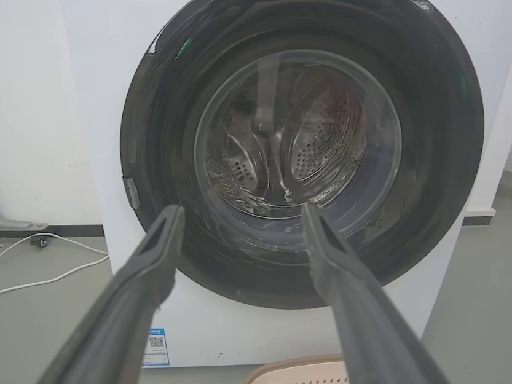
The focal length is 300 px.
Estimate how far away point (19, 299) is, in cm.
86.1
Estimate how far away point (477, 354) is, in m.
0.69
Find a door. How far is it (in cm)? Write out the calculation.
Pixel: (441, 105)
Opposite edges: (120, 145), (481, 145)
Span in pixels = 481 − 120 = 361 px
Physical span ≈ 48.8 cm
Depth = focal length × physical span ÷ span in pixels = 300 × 48.8 ÷ 361 = 40.6 cm
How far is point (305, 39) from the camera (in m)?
0.38
